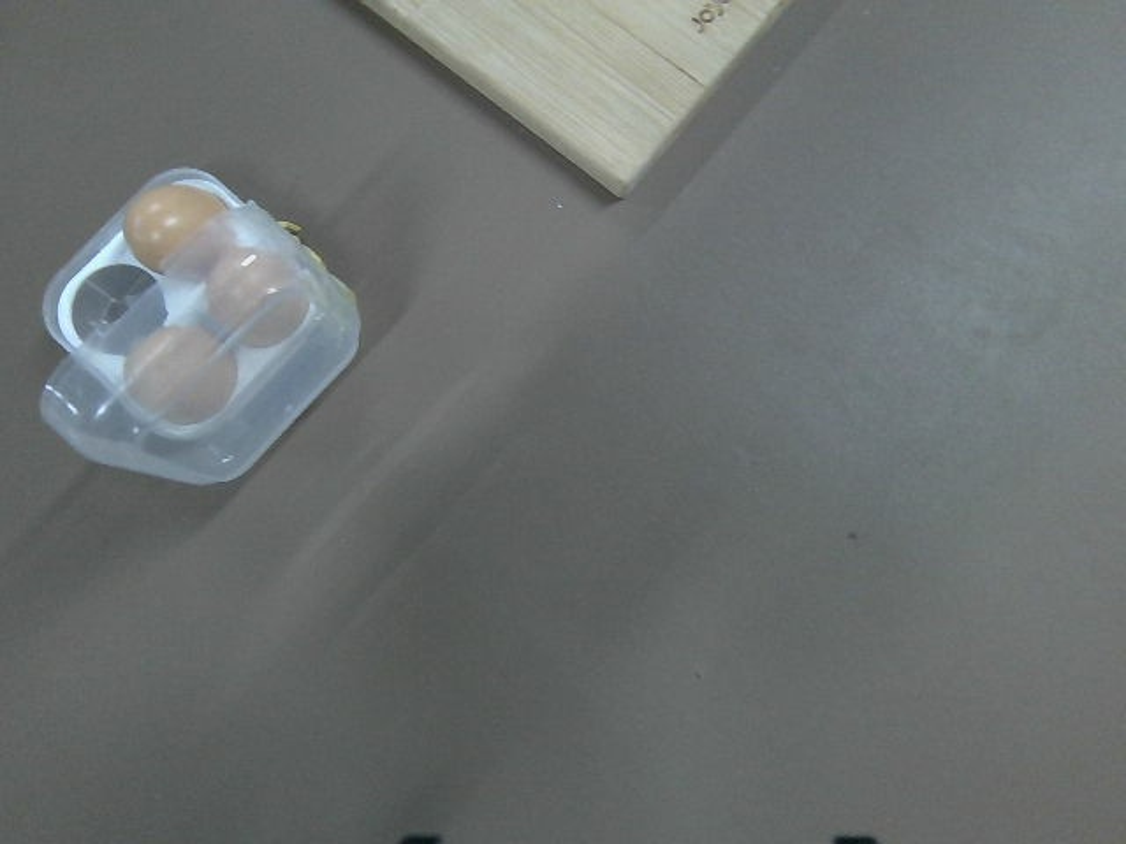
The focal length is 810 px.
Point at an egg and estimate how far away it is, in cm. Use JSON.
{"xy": [182, 377], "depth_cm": 26.1}
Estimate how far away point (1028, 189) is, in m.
0.398
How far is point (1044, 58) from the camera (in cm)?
40.8
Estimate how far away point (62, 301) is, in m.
0.371
